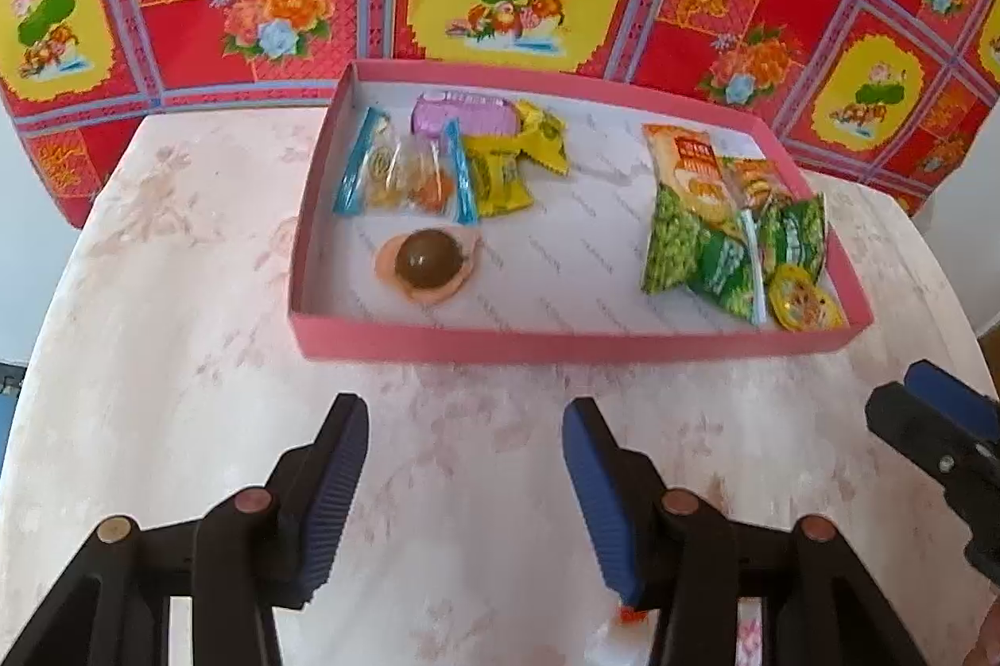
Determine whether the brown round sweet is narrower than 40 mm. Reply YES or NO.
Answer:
YES.
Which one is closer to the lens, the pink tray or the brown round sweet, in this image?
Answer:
The pink tray.
